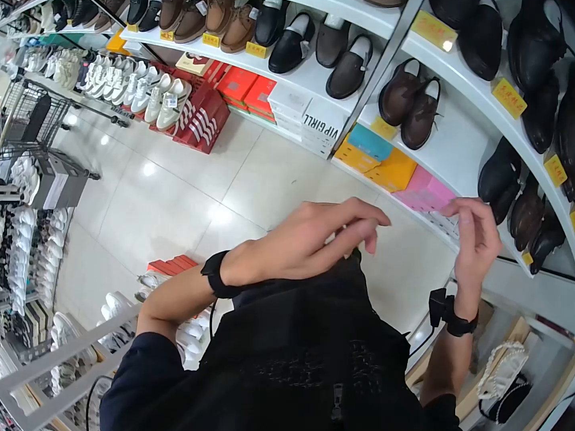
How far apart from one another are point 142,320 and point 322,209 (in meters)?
0.319

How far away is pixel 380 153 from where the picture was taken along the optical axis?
3.051 ft

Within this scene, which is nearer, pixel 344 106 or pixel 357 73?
pixel 357 73

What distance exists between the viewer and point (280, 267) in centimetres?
25.5

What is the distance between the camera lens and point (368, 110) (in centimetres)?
70.2

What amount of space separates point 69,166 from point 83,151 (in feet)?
0.900

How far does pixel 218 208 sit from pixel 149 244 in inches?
24.84

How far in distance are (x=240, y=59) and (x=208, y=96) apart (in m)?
0.509

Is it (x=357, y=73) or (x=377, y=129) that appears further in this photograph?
(x=377, y=129)

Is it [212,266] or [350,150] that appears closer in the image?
[212,266]

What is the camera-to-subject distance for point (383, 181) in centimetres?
131.0

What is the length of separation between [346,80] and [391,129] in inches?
7.91

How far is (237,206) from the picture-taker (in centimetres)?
148.2

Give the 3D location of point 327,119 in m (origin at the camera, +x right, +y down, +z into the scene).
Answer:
(0.176, -0.402, 0.980)

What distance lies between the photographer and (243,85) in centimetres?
117.1

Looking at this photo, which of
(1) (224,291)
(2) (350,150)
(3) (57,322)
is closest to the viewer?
(1) (224,291)

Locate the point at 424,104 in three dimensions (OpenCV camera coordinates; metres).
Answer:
(0.417, -0.325, 0.596)

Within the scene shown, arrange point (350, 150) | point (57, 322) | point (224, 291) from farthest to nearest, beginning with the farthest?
point (350, 150)
point (57, 322)
point (224, 291)

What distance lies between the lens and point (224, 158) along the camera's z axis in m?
1.512

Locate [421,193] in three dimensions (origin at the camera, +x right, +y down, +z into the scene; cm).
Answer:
(66.2, -10.8, 107.9)

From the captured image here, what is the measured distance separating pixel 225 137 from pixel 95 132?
3.958 feet

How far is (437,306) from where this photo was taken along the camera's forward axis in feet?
1.104

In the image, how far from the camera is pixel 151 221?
1569 mm
